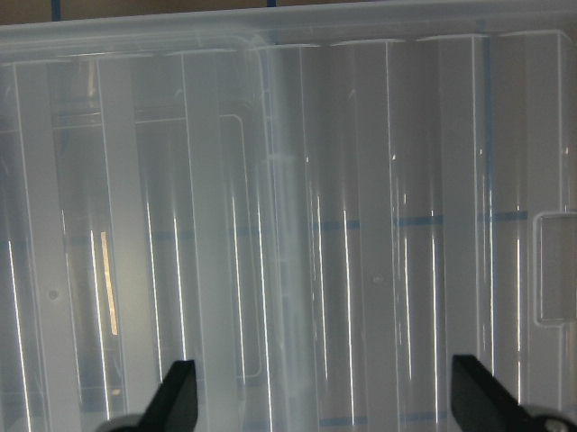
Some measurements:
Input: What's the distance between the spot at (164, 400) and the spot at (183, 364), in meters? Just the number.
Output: 0.022
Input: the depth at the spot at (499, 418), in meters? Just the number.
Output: 0.110
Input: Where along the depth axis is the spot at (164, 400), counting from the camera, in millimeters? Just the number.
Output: 117
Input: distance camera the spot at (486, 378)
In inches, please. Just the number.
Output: 5.0
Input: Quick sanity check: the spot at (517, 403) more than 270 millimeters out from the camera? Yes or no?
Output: no
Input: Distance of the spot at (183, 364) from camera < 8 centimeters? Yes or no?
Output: no
